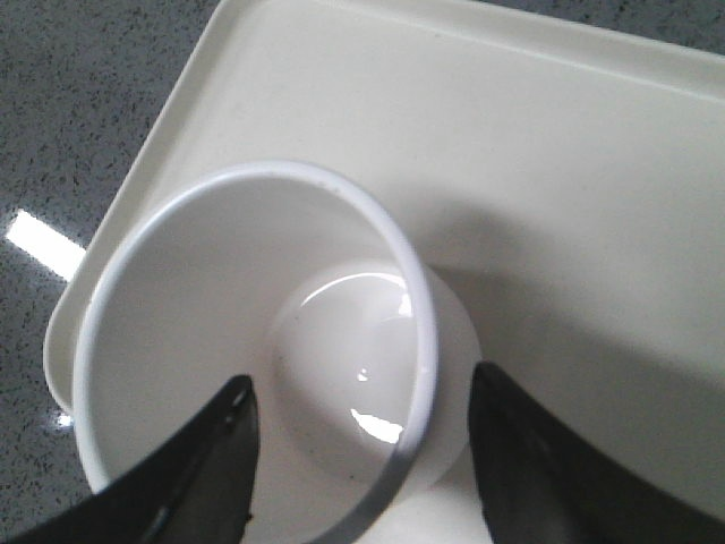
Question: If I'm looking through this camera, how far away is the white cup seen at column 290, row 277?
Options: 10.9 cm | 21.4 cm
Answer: 21.4 cm

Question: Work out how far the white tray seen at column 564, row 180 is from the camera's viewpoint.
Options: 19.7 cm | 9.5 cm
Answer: 19.7 cm

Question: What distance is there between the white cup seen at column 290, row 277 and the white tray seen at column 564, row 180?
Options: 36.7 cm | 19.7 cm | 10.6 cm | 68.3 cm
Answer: 10.6 cm

